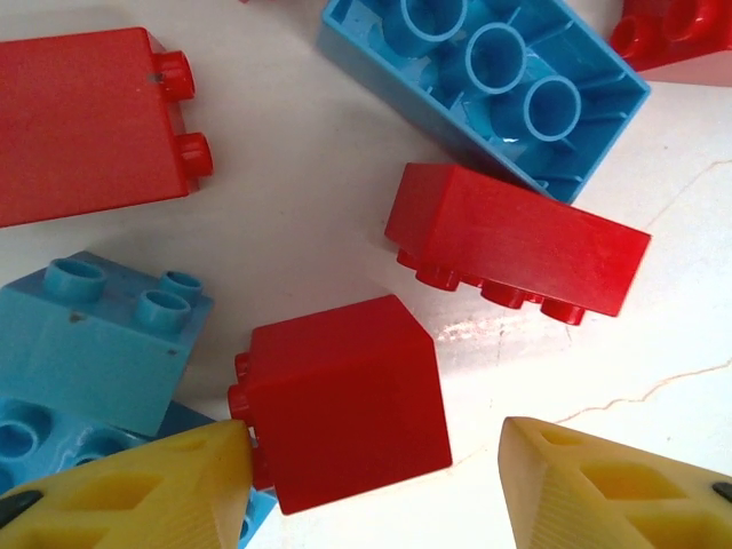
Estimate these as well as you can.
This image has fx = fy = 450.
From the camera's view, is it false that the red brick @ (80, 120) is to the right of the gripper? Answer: yes
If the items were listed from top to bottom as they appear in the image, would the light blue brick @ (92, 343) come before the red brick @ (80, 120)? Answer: no
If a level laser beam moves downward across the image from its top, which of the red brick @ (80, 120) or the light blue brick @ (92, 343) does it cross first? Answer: the red brick
